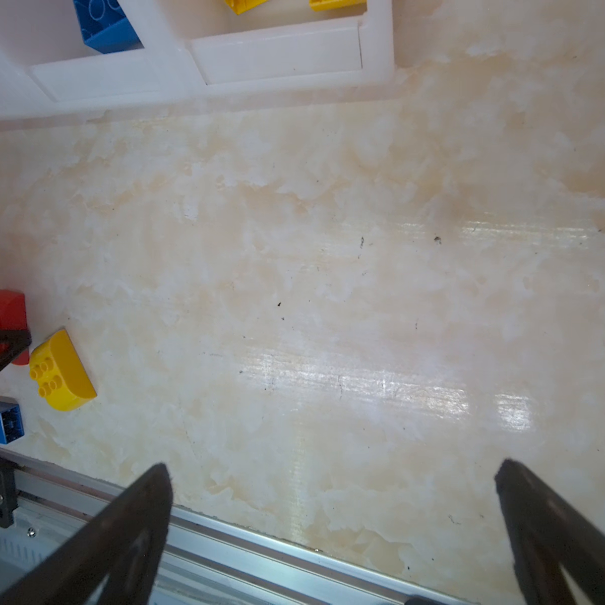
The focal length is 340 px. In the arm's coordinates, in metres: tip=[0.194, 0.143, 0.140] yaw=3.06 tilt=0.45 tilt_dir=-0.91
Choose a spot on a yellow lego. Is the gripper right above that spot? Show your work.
Yellow lego: at (59, 372)
Where the gripper would land: (394, 344)
Error right in the image ≈ -0.279 m
Error up in the image ≈ -0.043 m
Image right, in the arm's axes = (cos(yaw), sin(yaw)) = (cos(3.06), sin(3.06)) = (-0.997, 0.082)
Image up, in the arm's axes = (-sin(yaw), cos(yaw)) = (-0.082, -0.997)
Move = error right × image right + error up × image up = -0.279 × (-0.997, 0.082) + (-0.043) × (-0.082, -0.997) = (0.282, 0.020) m
Target = tip + move = (0.194, 0.143) + (0.282, 0.020) = (0.476, 0.163) m
Distance to move = √(0.282² + 0.020²) = 0.283 m
Lined up (within 0.02 m)? 0.283 ≥ 0.02, so no
